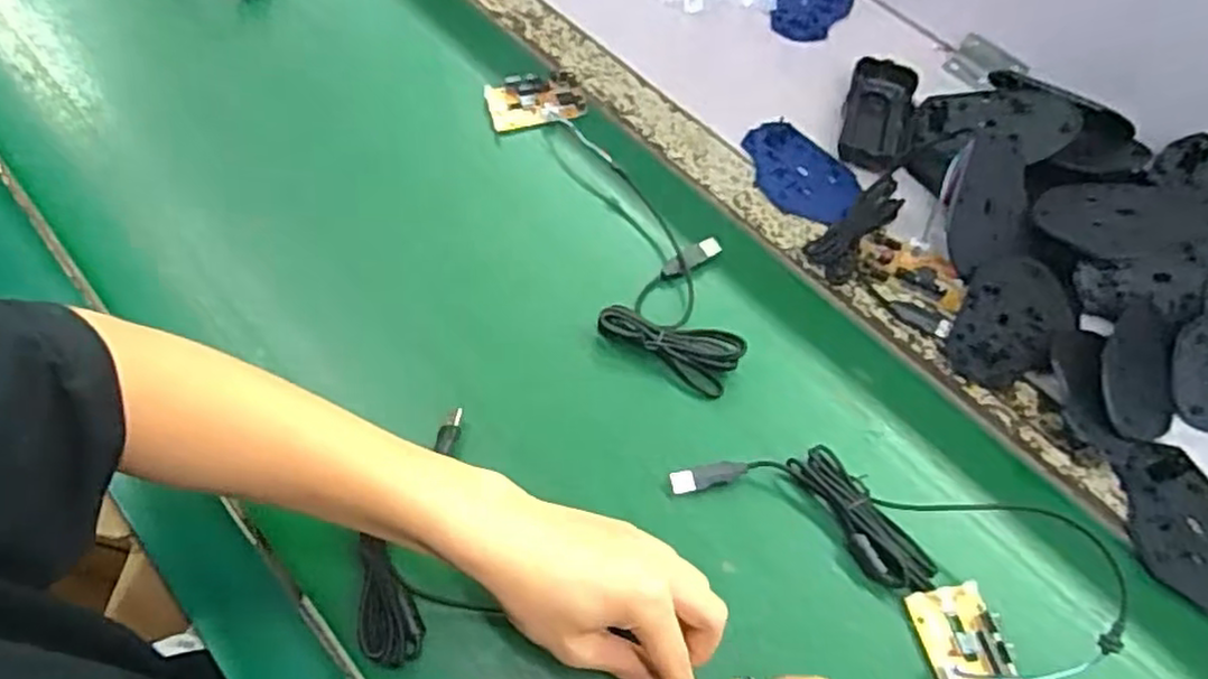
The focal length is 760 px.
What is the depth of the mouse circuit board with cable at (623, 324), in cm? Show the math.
Edge pixels: (549, 76), (715, 398)
Real size: about 26.8 cm
Size in pixels = sqrt((715 - 549)^2 + (398 - 76)^2) = 362 px
Distance from the camera = focal length * real size / size in pixels = 760 * 26.8 / 362 = 56.3 cm
